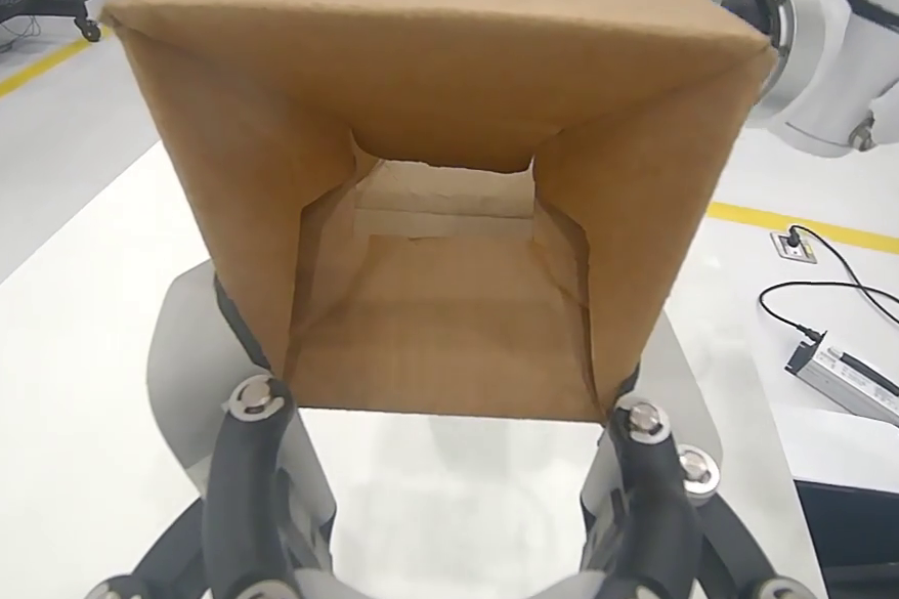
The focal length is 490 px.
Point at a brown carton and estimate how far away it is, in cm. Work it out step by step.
Pixel: (586, 91)
Opposite edges: (173, 162), (713, 187)
Size in pixels = √((713 − 173)² + (187 − 162)²) = 541 px
Physical size ≈ 8.0 cm
Depth = focal length × physical size / size in pixels = 490 × 8.0 / 541 = 7.2 cm
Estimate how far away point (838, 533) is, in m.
0.593
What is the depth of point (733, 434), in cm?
35.5
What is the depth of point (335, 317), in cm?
10.7
